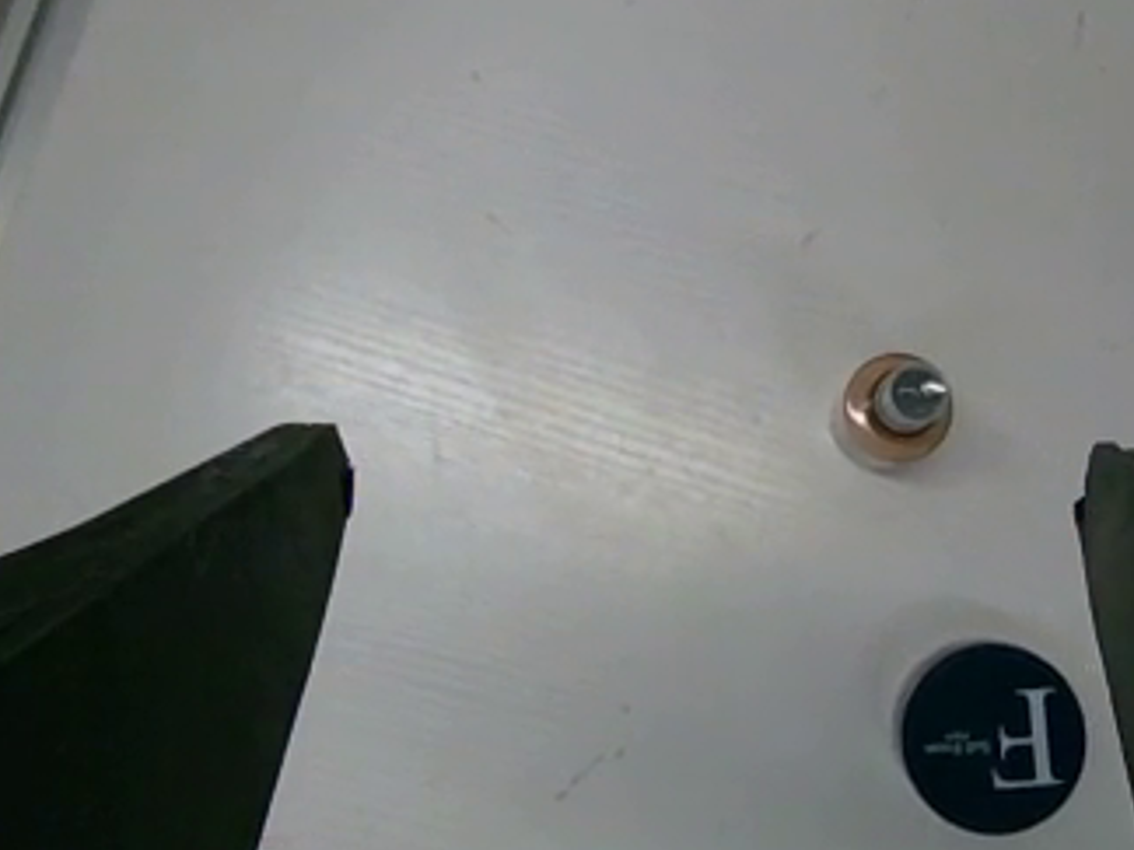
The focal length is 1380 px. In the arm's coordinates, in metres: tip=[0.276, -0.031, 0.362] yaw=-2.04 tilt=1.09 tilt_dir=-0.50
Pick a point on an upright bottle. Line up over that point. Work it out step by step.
Upright bottle: pixel (894, 411)
Going straight down, the gripper lands at: (692, 562)
Gap right in the image ≈ 0.060 m
Gap up in the image ≈ 0.044 m
Image right, in the arm's axes = (cos(yaw), sin(yaw)) = (cos(-2.04), sin(-2.04)) = (-0.452, -0.892)
Image up, in the arm's axes = (-sin(yaw), cos(yaw)) = (0.892, -0.452)
Move = gap right · image right + gap up · image up = 0.060 · (-0.452, -0.892) + 0.044 · (0.892, -0.452) = (0.012, -0.073) m
Target = tip + move = (0.276, -0.031) + (0.012, -0.073) = (0.288, -0.104) m
Length of the move = √(0.012² + (-0.073)²) = 0.074 m
Already lined up (within 0.02 m)? 0.074 ≥ 0.02, so no
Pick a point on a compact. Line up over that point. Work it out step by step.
Compact: pixel (995, 739)
Going straight down, the gripper lands at: (692, 562)
Gap right in the image ≈ 0.102 m
Gap up in the image ≈ -0.059 m
Image right, in the arm's axes = (cos(yaw), sin(yaw)) = (cos(-2.04), sin(-2.04)) = (-0.452, -0.892)
Image up, in the arm's axes = (-sin(yaw), cos(yaw)) = (0.892, -0.452)
Move = gap right · image right + gap up · image up = 0.102 · (-0.452, -0.892) + (-0.059) · (0.892, -0.452) = (-0.099, -0.064) m
Target = tip + move = (0.276, -0.031) + (-0.099, -0.064) = (0.177, -0.095) m
Length of the move = √((-0.099)² + (-0.064)²) = 0.118 m
Already lined up (within 0.02 m)? 0.118 ≥ 0.02, so no
